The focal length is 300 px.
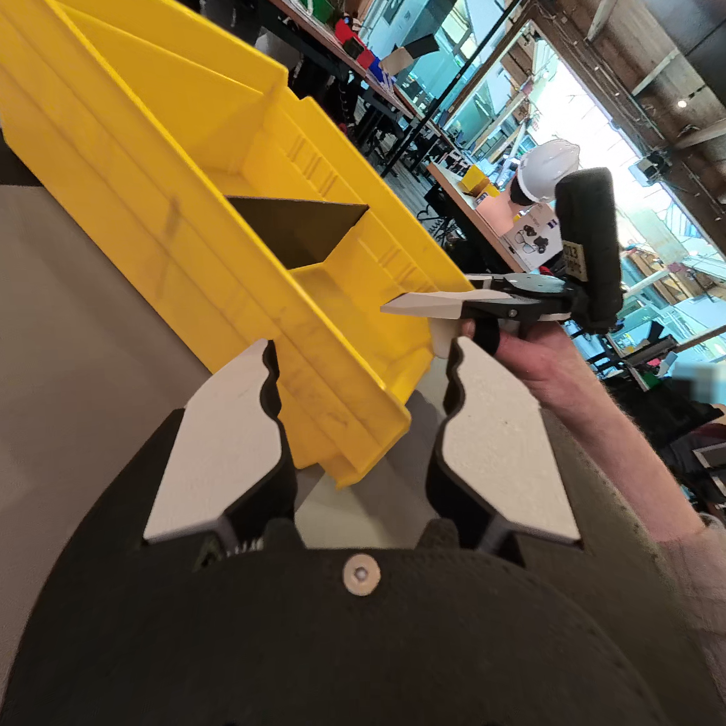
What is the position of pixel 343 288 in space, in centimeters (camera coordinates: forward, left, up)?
(33.6, 2.2, 8.2)

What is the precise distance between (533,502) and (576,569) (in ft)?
0.041

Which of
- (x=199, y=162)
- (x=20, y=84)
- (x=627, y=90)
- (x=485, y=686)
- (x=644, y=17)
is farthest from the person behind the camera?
(x=627, y=90)

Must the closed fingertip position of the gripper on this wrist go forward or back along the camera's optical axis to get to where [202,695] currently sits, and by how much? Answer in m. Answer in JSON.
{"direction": "back", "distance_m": 0.105}

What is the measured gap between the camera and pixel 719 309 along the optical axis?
4.959 metres

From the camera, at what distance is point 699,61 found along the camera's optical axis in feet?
8.068

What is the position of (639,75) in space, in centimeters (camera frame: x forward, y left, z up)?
(485.3, -440.7, 458.8)

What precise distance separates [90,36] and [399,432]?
27.2cm

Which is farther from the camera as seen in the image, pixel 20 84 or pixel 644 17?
pixel 644 17

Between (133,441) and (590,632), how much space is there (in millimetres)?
174

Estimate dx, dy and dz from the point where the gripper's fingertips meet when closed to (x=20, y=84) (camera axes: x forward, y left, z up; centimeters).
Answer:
(0.2, 16.3, 12.2)

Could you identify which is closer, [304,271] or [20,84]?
[20,84]

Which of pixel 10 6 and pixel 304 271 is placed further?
pixel 304 271

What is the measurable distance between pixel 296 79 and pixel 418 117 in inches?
66.06

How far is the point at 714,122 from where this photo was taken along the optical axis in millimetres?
4079

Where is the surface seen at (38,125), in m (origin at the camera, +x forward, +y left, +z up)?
(0.153, 0.162, 0.119)

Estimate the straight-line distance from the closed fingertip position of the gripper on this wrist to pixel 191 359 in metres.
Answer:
0.113

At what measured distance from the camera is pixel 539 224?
1.428 m

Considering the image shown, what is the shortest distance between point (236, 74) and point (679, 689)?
14.87 inches

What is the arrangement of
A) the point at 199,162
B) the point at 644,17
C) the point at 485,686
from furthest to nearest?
the point at 644,17 → the point at 199,162 → the point at 485,686

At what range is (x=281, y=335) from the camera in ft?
0.450

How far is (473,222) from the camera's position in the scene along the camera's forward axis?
1.284m

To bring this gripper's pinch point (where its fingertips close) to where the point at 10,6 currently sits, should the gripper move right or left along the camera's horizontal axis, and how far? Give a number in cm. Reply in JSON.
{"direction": "left", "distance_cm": 14.4}

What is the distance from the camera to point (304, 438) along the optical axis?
6.46 inches

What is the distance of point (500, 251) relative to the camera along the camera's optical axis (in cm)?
127.5

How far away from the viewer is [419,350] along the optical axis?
1.006 feet

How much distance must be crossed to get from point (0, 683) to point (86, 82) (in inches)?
8.40
